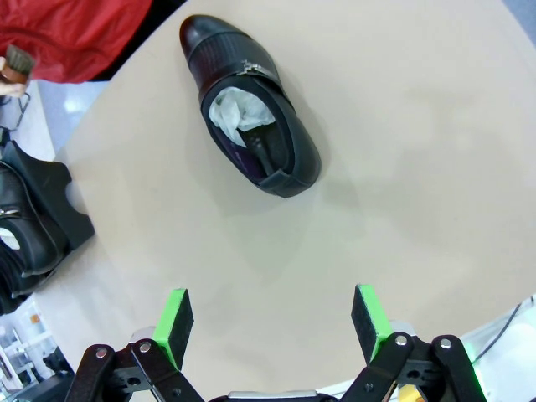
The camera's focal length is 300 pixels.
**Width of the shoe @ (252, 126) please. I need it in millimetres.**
86 millimetres

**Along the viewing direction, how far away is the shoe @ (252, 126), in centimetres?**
33.4 centimetres

